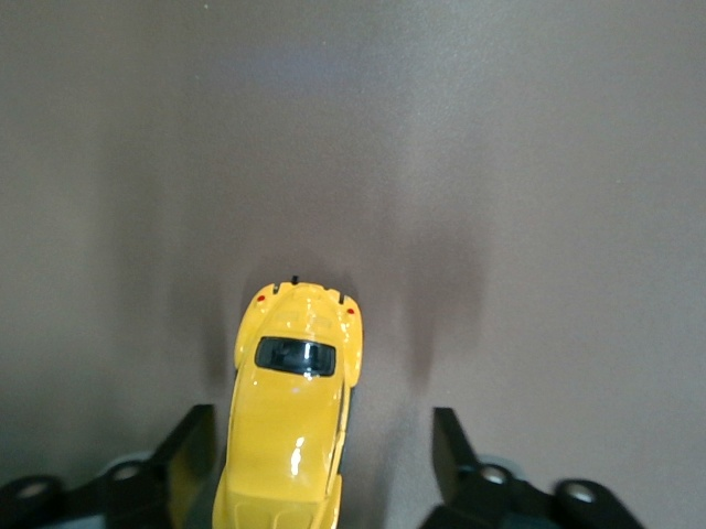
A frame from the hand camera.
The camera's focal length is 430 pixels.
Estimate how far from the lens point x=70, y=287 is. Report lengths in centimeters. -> Estimated at 16.3 cm.
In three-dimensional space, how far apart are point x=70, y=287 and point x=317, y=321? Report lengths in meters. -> Approximately 0.099 m.
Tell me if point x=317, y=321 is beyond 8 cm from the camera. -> Yes
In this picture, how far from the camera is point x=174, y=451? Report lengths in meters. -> Maybe 0.120 m.
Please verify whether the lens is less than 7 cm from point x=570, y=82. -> No
